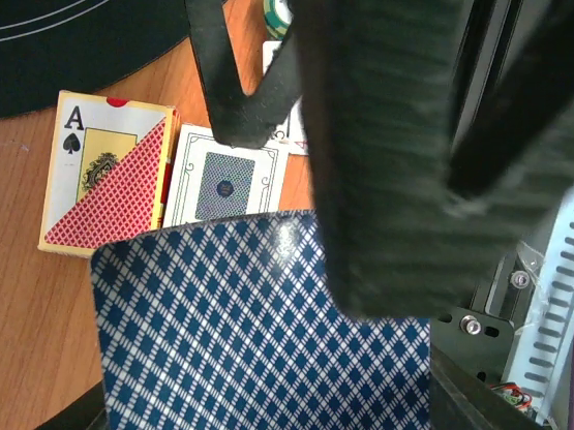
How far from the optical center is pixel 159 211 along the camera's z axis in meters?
0.234

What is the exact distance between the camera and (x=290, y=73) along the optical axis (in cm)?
11.1

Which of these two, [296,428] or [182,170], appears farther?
[182,170]

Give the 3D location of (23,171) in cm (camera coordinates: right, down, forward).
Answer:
(-16.0, -2.7, 24.4)

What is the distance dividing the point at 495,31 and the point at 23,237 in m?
0.339

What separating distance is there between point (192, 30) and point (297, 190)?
164 mm

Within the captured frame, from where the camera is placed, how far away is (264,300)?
0.067 meters

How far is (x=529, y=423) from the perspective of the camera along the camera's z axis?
0.060 metres

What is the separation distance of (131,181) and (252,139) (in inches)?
5.50

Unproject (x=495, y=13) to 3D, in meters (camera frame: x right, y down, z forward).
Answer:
(0.145, -0.139, 0.279)

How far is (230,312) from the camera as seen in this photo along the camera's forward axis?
64 mm

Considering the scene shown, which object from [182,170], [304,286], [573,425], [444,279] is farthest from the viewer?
[573,425]

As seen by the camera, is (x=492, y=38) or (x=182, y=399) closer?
(x=182, y=399)

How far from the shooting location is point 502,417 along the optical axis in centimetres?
6.2

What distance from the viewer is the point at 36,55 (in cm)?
24.4

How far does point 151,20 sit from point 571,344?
36.0cm

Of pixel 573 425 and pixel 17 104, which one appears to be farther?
pixel 573 425

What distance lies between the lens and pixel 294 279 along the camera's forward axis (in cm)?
7.0

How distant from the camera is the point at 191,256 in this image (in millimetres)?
60

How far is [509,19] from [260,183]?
212mm

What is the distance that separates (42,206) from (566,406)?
37.8cm

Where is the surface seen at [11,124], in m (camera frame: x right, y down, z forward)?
(-0.167, -0.055, 0.244)

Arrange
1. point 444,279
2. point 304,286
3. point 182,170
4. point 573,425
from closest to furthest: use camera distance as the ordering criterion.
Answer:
point 444,279 → point 304,286 → point 182,170 → point 573,425
